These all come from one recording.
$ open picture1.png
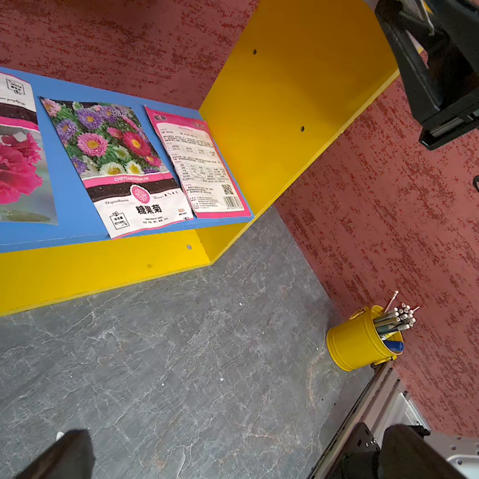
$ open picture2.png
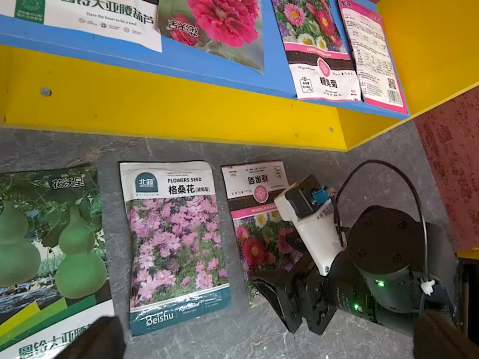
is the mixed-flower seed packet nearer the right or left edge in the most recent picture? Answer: right
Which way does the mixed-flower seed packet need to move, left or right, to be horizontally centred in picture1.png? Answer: right
